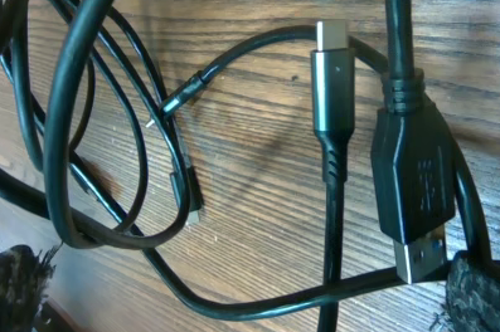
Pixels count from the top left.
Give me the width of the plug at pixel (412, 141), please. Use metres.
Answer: 0.017 metres
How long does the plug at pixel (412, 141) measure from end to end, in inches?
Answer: 1.8 inches
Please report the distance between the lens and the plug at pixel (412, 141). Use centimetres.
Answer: 8.7 centimetres
